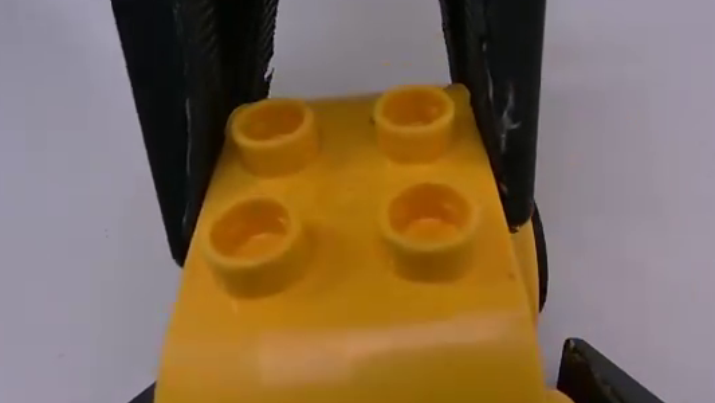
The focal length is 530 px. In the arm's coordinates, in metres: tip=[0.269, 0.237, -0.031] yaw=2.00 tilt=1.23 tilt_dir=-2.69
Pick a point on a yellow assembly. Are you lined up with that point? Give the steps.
Yellow assembly: pixel (349, 335)
Spot straight below the gripper: (395, 372)
Offset right in the picture: about -0.003 m
Offset up in the picture: about -0.015 m, ignoring height (the point only appears above the landing spot because of the viewpoint)
Picture right, in the arm's axes = (cos(yaw), sin(yaw)) = (cos(2.00), sin(2.00)) = (-0.416, 0.909)
Picture up, in the arm's axes = (-sin(yaw), cos(yaw)) = (-0.909, -0.416)
Move = offset right * picture right + offset up * picture up = -0.003 * (-0.416, 0.909) + (-0.015) * (-0.909, -0.416) = (0.015, 0.004) m
New position = tip + move = (0.269, 0.237) + (0.015, 0.004) = (0.284, 0.241) m
Distance to move = sqrt(0.015^2 + 0.004^2) = 0.016 m
Lined up (within 0.02 m)? 0.016 < 0.02, so yes
